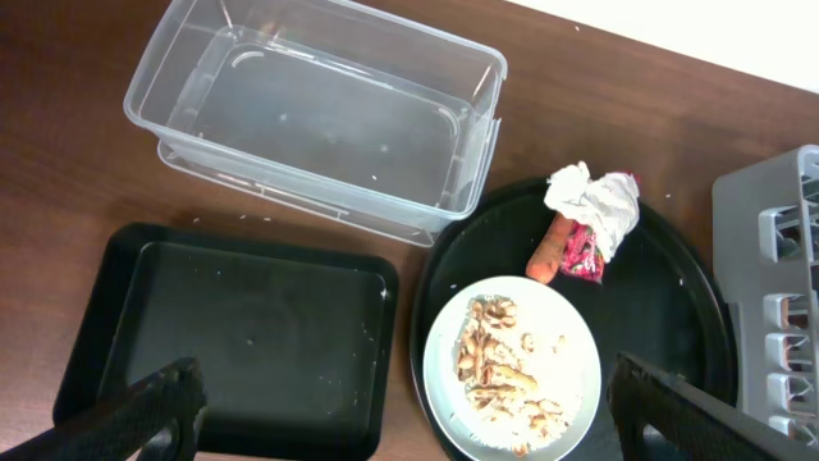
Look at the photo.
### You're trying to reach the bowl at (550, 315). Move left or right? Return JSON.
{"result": "right"}

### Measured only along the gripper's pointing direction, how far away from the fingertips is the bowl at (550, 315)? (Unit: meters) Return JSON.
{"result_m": 0.293}

